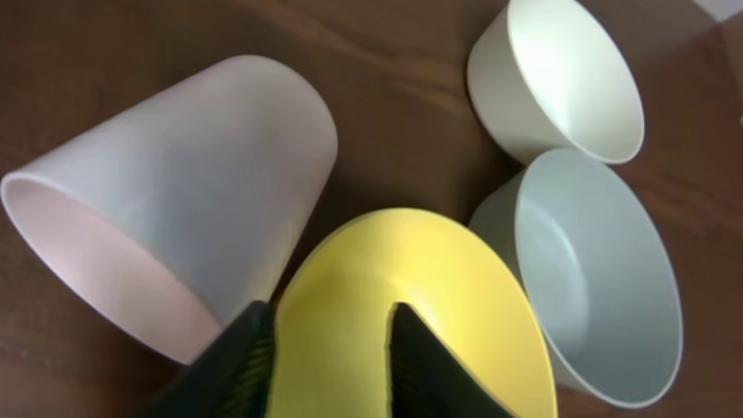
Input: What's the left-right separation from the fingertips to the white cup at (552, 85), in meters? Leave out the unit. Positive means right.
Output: 0.160
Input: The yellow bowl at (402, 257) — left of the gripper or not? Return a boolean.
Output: false
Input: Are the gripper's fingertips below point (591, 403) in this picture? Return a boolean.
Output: false
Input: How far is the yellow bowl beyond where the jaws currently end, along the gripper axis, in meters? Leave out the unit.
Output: 0.086
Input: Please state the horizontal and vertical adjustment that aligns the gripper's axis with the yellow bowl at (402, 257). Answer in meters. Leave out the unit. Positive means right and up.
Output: (0.032, -0.039)
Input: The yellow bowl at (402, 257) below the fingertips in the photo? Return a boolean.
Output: false
